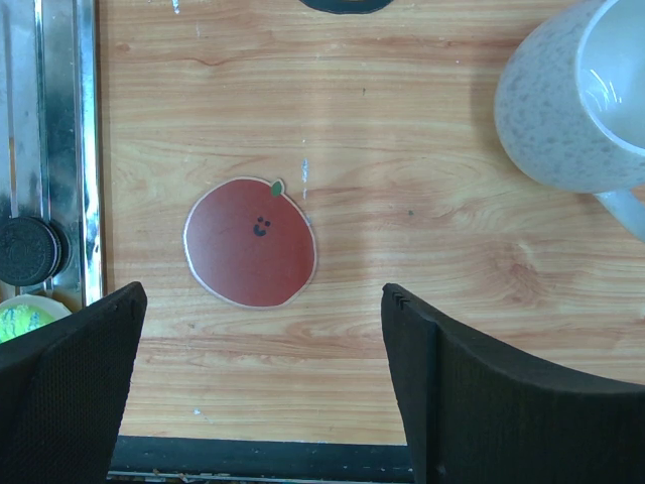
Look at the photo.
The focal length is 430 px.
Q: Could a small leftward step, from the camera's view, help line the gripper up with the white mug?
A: No
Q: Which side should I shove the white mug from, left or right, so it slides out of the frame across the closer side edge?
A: Left
